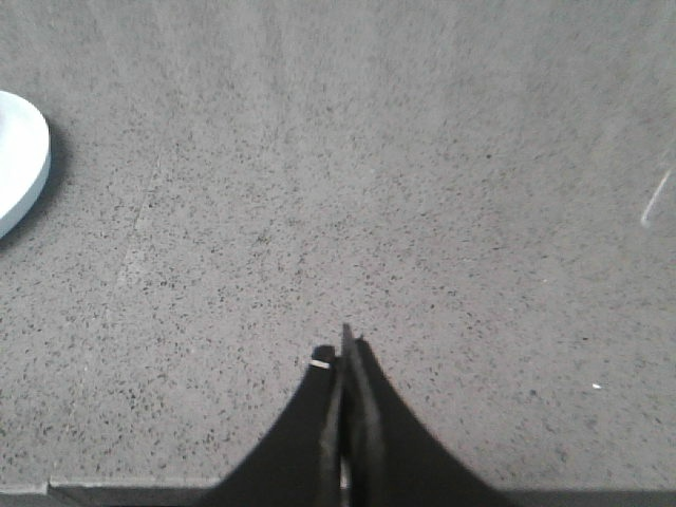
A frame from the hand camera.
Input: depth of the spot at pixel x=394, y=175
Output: 14.1 inches
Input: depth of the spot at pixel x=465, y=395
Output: 10.2 inches
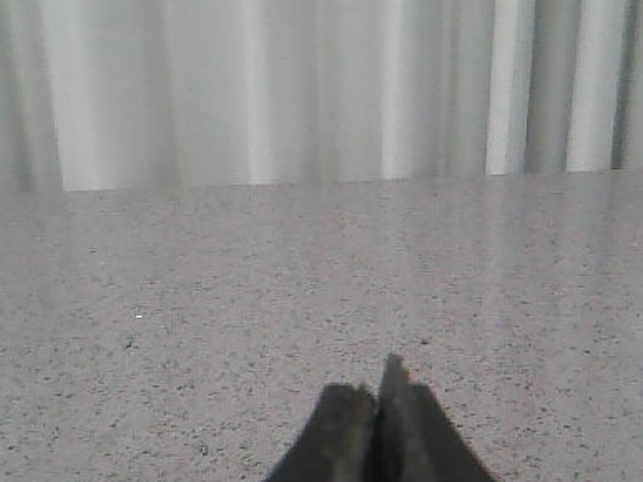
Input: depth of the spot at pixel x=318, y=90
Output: 31.3 inches
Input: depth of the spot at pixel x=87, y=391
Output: 18.2 inches
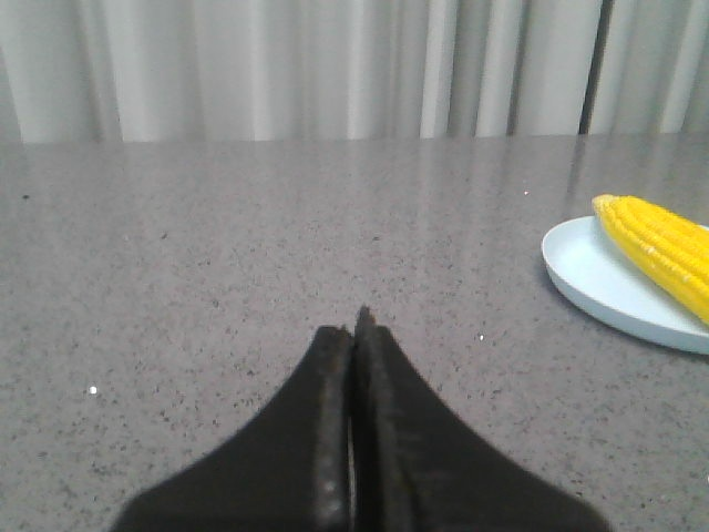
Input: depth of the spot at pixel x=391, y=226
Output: 19.3 inches
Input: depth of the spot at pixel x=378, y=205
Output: 21.2 inches
